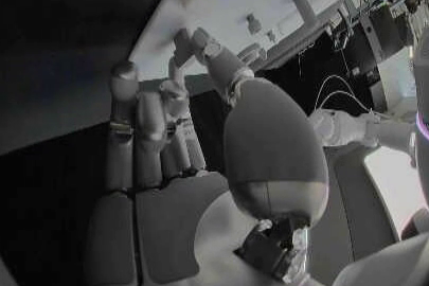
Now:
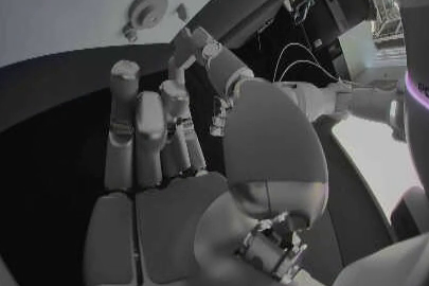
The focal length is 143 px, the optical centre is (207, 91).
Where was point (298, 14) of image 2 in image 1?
[338, 41]
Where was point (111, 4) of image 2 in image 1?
[234, 51]
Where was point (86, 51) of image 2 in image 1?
[202, 75]
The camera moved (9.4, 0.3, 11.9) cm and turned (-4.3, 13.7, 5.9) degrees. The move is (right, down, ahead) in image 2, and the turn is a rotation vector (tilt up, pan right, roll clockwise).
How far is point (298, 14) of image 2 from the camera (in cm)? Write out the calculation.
Same point in image 1: (338, 41)
Lens distortion: too large to triangulate
Depth by eye ≈ 105.2 cm
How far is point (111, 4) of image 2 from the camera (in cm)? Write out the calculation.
Same point in image 1: (234, 51)
Lens distortion: too large to triangulate
Depth by eye ≈ 13.5 cm
